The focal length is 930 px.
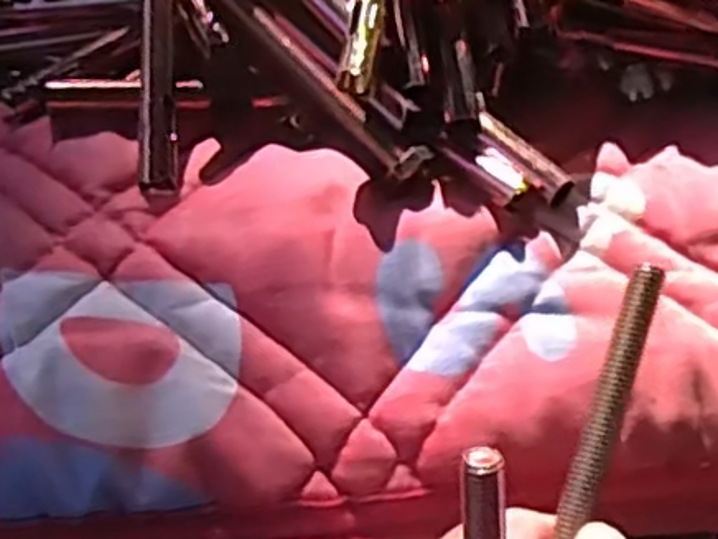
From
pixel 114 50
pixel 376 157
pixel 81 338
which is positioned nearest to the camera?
pixel 81 338

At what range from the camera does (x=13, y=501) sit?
0.244m

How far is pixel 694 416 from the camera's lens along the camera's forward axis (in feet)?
0.908

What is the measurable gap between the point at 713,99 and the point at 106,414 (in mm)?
234

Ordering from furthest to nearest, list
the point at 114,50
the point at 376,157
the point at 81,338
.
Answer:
the point at 114,50, the point at 376,157, the point at 81,338

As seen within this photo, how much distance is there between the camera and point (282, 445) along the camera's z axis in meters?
0.265

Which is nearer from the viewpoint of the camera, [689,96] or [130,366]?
[130,366]

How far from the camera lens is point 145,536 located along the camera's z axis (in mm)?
254

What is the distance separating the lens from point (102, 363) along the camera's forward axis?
10.05 inches

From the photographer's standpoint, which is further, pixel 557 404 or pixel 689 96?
pixel 689 96

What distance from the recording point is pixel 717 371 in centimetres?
27.9

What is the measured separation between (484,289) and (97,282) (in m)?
0.117

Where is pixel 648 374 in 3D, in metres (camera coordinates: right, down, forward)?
(0.083, 0.030, 0.276)

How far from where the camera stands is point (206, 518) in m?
0.259

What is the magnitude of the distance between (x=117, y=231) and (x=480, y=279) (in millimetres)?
112

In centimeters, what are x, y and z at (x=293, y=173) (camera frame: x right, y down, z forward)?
(-2.1, -3.0, 29.3)

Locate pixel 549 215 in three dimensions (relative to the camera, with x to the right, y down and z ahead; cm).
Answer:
(5.9, -1.7, 29.7)

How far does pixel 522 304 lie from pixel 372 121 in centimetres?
7.4

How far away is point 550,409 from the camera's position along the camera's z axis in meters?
0.273

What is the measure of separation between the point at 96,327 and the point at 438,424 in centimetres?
10.3

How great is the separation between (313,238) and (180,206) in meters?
0.044

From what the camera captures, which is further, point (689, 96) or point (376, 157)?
point (689, 96)

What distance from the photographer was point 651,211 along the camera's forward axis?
299 millimetres
